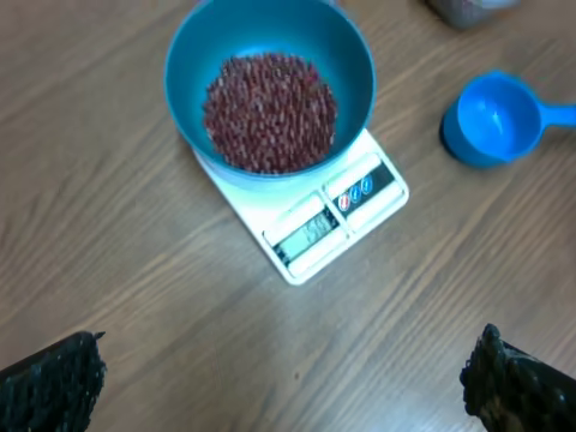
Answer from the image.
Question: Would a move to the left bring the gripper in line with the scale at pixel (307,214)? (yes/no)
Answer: No.

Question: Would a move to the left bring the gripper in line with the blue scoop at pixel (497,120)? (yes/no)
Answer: No.

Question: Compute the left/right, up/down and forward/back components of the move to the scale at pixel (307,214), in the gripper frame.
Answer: Right 1.5 cm / down 9.0 cm / forward 26.7 cm.

